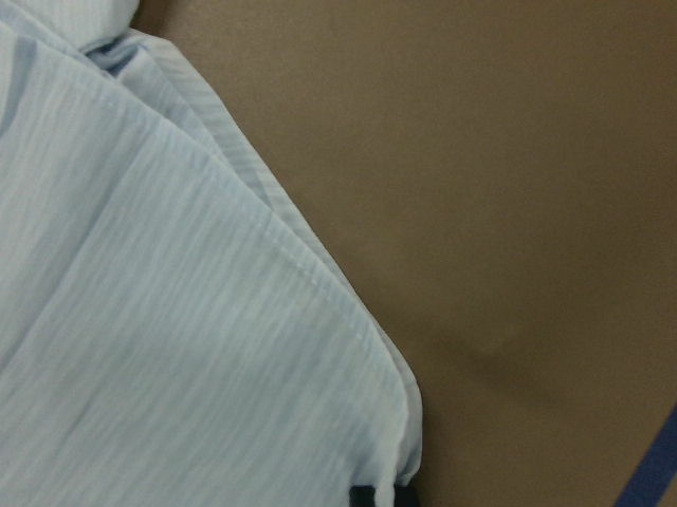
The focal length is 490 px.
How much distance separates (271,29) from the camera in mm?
177

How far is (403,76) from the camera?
0.556 ft

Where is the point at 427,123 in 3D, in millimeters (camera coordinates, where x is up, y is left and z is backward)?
(44, -30, -167)

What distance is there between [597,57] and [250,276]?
0.137 m

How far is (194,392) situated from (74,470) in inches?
1.95

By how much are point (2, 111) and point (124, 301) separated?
0.276ft

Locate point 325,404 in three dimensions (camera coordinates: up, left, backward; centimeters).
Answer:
(-4.9, 0.5, -15.6)

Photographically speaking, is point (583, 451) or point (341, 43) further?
point (341, 43)

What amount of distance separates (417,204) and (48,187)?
129 millimetres

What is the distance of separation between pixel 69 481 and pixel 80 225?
87 mm

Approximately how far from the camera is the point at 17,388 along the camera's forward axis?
0.169 meters

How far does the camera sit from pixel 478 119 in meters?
0.165

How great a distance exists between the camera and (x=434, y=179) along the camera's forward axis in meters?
0.165

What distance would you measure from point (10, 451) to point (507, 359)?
0.171 meters

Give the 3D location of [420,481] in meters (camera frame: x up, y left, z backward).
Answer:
(-0.072, -0.025, -0.154)

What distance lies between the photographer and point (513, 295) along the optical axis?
0.158 m

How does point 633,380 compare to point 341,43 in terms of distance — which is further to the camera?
point 341,43

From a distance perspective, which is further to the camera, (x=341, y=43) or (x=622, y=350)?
(x=341, y=43)

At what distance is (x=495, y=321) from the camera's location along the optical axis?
15.7 centimetres

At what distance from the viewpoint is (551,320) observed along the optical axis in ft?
0.510

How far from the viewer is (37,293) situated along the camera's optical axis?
17.0cm
